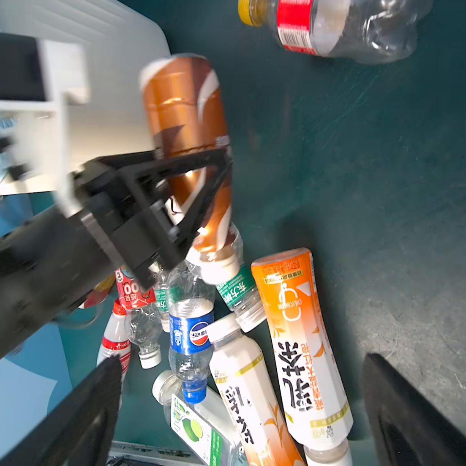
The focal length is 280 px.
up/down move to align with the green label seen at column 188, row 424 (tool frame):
32 centimeters down
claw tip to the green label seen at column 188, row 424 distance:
36 centimeters
